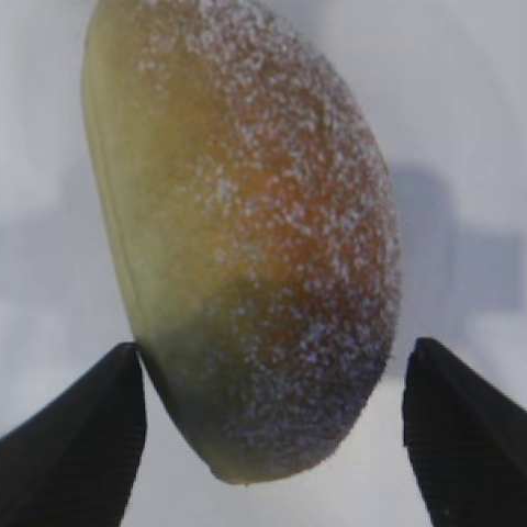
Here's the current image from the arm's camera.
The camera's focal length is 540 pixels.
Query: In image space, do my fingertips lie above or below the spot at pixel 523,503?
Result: above
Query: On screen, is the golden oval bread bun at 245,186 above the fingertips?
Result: yes
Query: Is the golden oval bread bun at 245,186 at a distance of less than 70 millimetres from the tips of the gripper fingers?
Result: yes
